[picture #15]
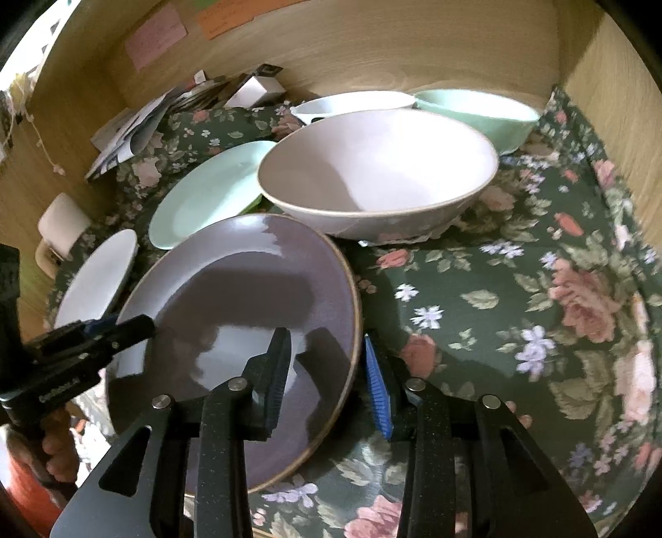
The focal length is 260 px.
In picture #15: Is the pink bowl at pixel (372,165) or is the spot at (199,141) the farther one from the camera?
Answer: The farther one is the spot at (199,141).
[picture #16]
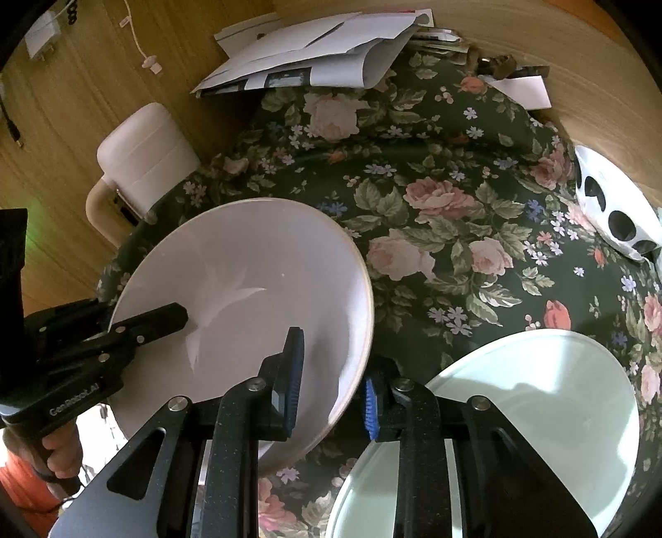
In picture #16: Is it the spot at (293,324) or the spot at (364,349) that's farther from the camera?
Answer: That would be the spot at (293,324).
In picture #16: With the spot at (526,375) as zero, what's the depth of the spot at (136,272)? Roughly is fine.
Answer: by 5 centimetres
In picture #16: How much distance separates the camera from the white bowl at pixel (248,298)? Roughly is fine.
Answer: Maybe 16 centimetres.
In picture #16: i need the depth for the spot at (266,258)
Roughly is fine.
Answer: The camera is 15 centimetres from the spot at (266,258).
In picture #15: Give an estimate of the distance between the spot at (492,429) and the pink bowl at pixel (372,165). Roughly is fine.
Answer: Somewhere around 20 centimetres.
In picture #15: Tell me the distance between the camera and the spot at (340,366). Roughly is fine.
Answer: Its depth is about 11 centimetres.
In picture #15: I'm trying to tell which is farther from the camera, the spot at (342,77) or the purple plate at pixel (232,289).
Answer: The spot at (342,77) is further away.
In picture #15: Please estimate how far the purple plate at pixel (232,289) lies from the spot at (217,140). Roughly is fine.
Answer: I get 23 centimetres.
